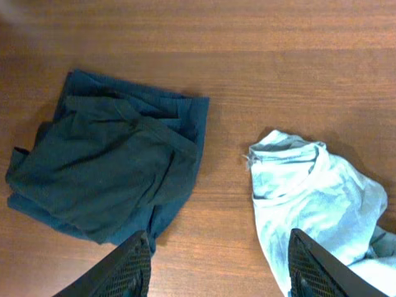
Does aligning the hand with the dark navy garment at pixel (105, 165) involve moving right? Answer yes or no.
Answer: no
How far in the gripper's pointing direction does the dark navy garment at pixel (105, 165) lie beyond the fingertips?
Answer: Estimated 10.1 inches.
